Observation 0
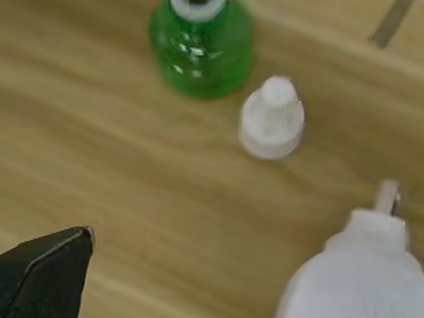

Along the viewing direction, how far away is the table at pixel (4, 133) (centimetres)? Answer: ~24.9 cm.
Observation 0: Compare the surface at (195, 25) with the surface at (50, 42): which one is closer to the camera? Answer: The surface at (195, 25).
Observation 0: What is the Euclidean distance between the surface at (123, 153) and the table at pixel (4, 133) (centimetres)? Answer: ~5.7 cm.
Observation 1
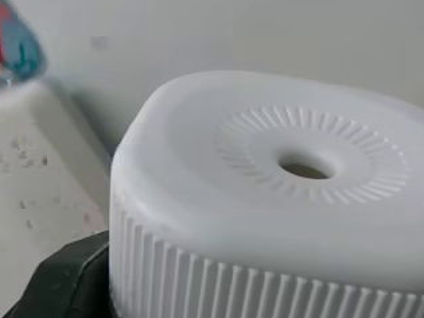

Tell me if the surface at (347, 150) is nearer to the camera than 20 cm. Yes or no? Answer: Yes.
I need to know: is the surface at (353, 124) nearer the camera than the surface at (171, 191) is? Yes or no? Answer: No.
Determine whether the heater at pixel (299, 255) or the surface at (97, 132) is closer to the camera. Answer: The heater at pixel (299, 255).
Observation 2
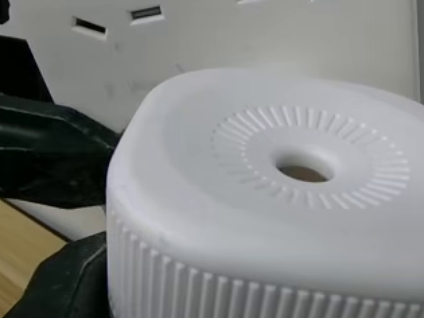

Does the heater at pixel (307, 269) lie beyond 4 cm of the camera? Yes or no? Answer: Yes.
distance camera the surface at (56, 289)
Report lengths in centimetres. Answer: ~7.3 cm.
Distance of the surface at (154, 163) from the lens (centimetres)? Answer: ~7.0 cm.
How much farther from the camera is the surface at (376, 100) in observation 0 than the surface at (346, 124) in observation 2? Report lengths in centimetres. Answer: 16.3 cm.
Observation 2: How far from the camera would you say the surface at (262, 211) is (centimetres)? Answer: ~6.5 cm.
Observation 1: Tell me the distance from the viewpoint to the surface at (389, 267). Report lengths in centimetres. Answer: ~5.9 cm.
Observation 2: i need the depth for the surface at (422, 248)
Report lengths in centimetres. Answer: ~6.2 cm.
